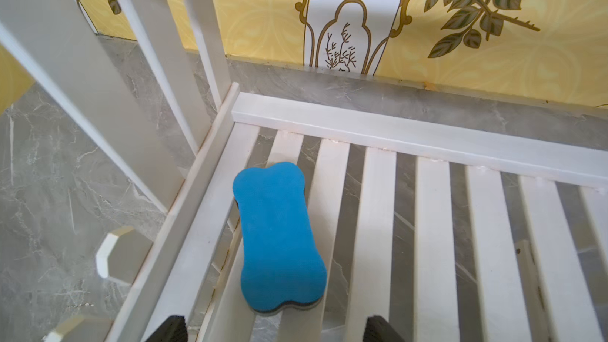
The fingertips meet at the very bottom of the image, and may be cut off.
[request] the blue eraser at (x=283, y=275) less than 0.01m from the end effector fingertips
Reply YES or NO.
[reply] NO
